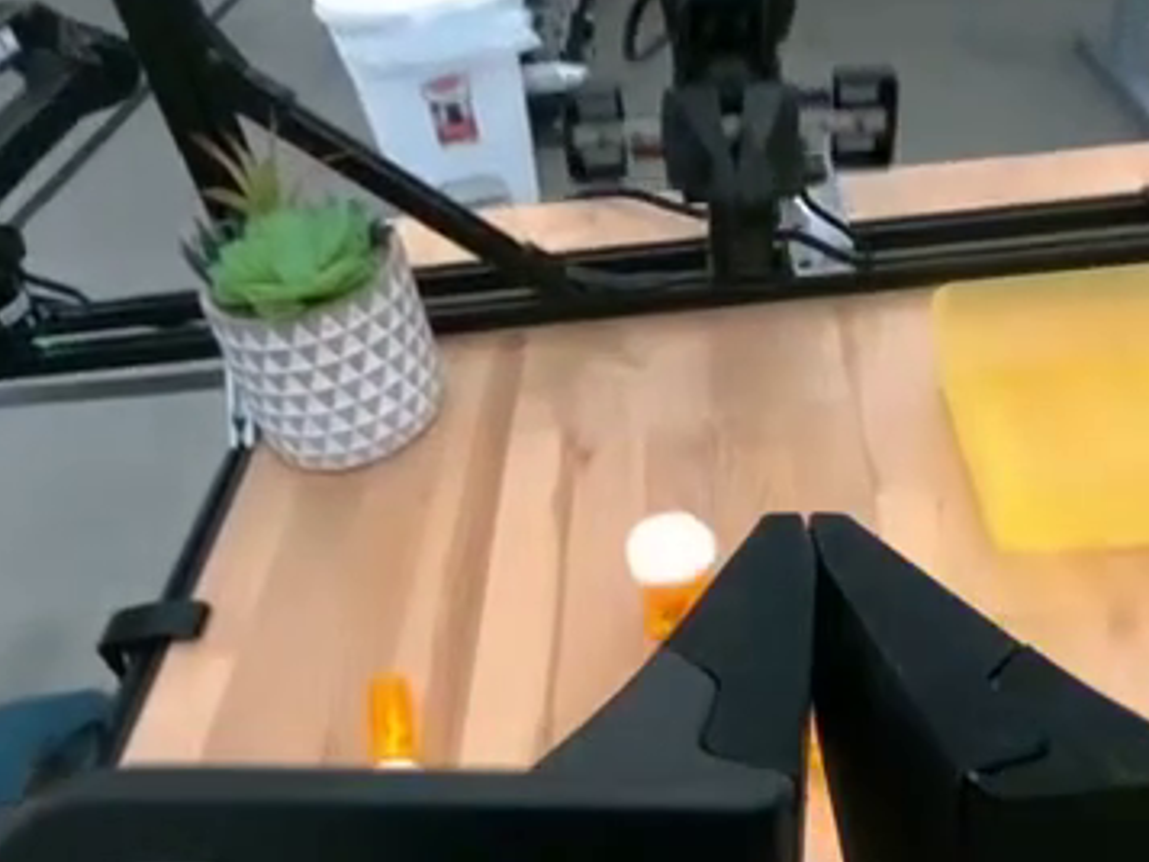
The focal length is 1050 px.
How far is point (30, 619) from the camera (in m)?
1.75
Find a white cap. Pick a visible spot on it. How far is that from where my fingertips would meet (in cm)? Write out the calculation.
Where the fingertips would meet: pixel (799, 553), depth: about 10.9 cm
White cap: pixel (671, 548), depth: about 53.3 cm
Ahead = object depth - fingertip depth = 53.3 - 10.9 = 42.4 cm
Right of the fingertips: about -2.4 cm
Down from the fingertips: about 6.9 cm
Distance = sqrt(ahead^2 + right^2 + down^2) = sqrt(42.4^2 + (-2.4)^2 + 6.9^2) = 43.0 cm
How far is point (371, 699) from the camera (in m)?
0.54
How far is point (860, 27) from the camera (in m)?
3.25
